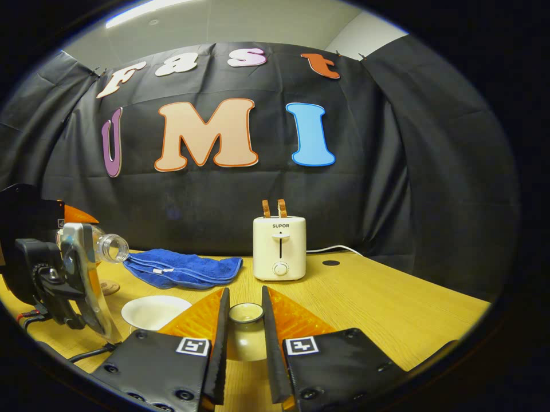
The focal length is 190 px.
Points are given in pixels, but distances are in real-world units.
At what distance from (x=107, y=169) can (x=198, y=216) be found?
492 millimetres

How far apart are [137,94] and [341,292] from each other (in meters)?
1.214

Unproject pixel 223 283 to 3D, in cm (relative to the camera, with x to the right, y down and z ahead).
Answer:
(-11.9, 21.2, 39.3)

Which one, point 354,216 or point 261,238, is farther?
point 354,216

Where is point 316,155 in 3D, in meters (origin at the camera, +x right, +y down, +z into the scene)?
(0.168, -0.225, 0.692)

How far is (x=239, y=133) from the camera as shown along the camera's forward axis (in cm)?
65.6

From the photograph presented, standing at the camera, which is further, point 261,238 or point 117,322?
point 261,238

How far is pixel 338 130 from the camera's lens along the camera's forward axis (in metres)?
0.705

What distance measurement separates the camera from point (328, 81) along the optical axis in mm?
731

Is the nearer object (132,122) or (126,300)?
(126,300)

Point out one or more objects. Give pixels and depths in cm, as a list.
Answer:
- wooden table [385,308]: 24.1 cm
- teacup lid [246,320]: 10.0 cm
- cream toaster [279,246]: 42.1 cm

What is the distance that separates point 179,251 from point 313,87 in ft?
3.450

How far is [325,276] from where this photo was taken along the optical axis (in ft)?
1.489

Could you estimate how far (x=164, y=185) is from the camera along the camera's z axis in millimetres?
615

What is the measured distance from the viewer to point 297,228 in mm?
426

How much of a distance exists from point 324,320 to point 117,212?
33.50 inches

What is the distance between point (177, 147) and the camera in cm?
61.3

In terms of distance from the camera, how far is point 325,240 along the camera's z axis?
0.704 metres
